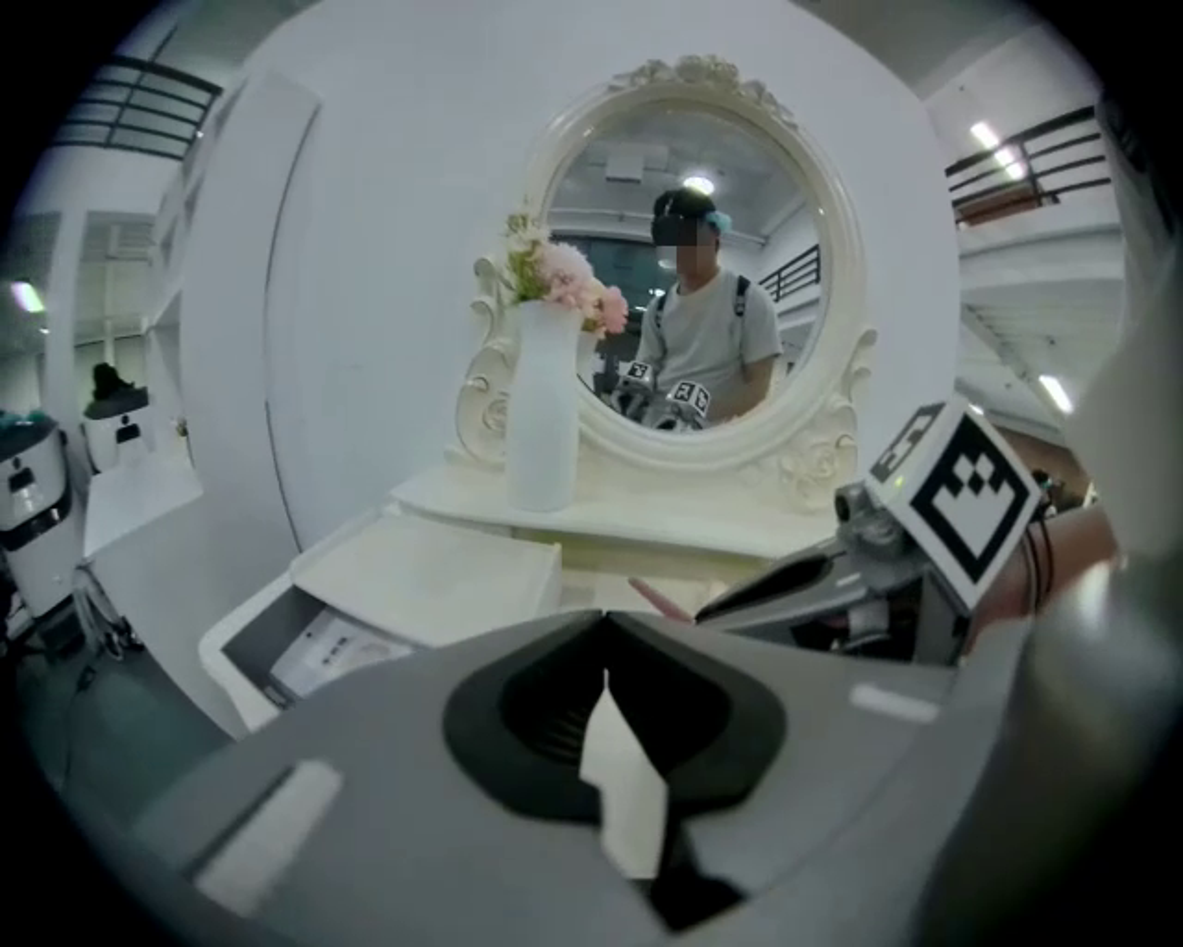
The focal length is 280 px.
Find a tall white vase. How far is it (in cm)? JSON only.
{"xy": [544, 393], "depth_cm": 30.5}
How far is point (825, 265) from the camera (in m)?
0.314
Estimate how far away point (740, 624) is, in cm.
13.1
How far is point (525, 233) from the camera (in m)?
0.223
